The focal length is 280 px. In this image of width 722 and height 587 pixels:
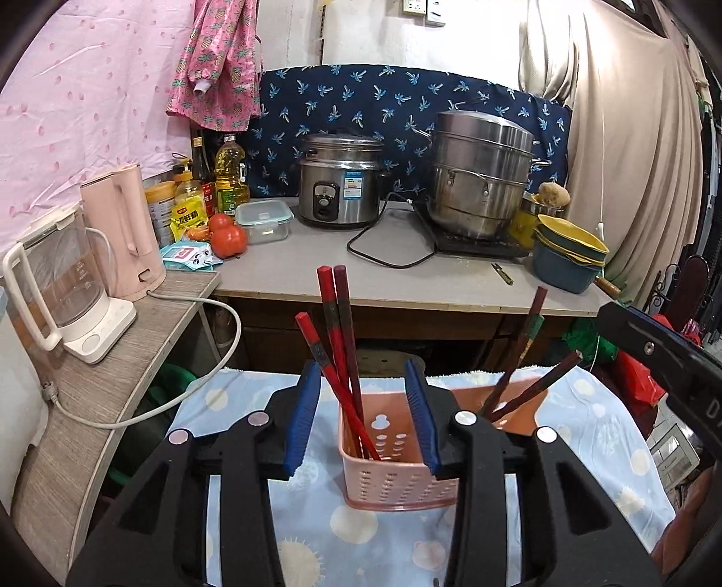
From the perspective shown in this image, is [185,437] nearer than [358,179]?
Yes

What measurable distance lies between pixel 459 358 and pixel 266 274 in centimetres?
69.9

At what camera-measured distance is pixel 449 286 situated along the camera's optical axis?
1.866 feet

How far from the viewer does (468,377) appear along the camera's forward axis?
41.1 cm

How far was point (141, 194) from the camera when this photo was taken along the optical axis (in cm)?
31.8

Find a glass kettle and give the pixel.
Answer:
(59, 285)

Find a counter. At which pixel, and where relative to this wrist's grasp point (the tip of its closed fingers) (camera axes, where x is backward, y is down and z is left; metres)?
(406,280), offset (-0.441, -0.060, -0.094)

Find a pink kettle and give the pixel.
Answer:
(124, 230)

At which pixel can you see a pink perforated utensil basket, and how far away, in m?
(397, 479), 0.177 m

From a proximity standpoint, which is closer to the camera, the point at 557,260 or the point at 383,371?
the point at 557,260

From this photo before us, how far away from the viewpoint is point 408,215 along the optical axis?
36.76 inches

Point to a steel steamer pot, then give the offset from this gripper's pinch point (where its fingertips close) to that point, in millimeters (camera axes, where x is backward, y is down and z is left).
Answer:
(481, 176), offset (-439, -308, -282)

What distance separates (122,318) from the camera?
1.058 ft

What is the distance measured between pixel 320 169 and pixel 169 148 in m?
0.553

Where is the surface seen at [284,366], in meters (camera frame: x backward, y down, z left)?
(-0.795, 0.221, 0.231)

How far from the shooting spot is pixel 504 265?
0.678 m

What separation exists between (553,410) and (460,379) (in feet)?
0.530

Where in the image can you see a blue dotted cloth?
(600, 447)

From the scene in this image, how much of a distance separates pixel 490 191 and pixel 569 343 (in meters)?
0.582

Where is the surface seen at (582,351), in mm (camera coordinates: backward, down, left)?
(-707, 197, -749)

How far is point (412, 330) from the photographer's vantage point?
2.221 feet

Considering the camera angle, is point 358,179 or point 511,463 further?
point 358,179

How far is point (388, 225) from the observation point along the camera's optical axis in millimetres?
838
